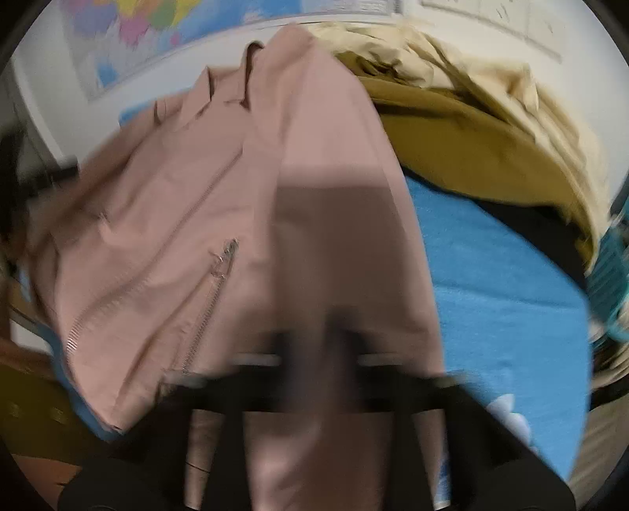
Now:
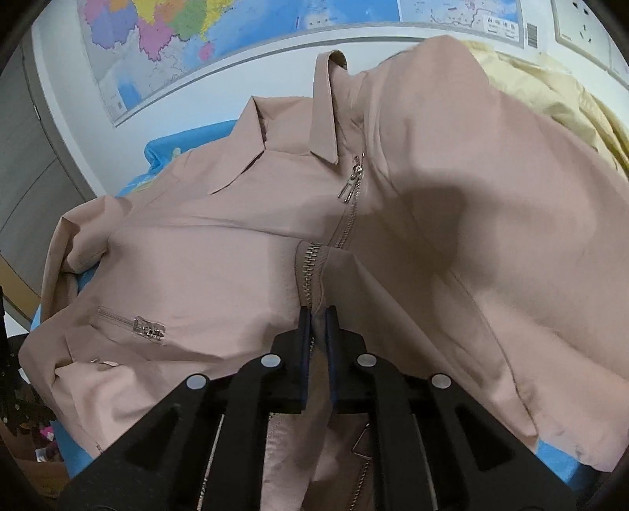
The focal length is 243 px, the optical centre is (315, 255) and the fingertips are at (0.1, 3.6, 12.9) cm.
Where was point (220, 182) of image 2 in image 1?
[183, 121]
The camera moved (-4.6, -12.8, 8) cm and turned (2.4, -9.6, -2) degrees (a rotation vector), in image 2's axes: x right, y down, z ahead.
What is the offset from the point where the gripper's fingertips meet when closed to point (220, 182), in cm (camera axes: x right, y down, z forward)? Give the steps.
Match in image 1: (183, 121)
Lens distortion: too large to triangulate
Estimated depth ≈ 24.7 cm
Right of the camera ≈ -10.6 cm
Down from the camera ≈ -8.1 cm
From the fingertips = (right, down, depth) - fingertips = (-10.6, -8.1, 24.7) - (0.1, 3.6, 12.9) = (-10.7, -11.7, 11.8) cm
Between the fingers? no
